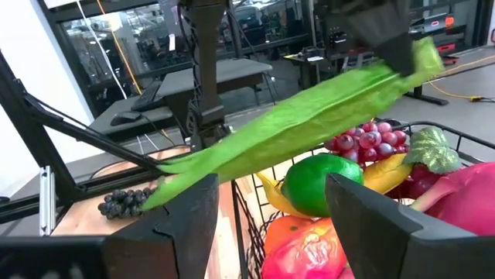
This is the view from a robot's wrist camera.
1. If the green fruit seen at column 303, row 187 were pushed toward the right edge of the photo, would it get horizontally farther from the yellow banana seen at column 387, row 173?
no
2. To tow the yellow banana further from the centre of the photo, which side of it should the rope be tied to, right or left?
right
